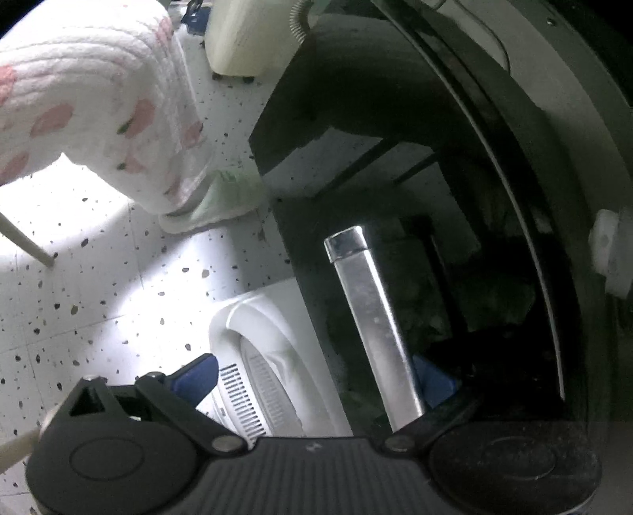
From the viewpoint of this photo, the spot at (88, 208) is 481 mm away.
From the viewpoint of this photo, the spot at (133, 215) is 530 mm away.
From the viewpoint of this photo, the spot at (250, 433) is 431 mm away.
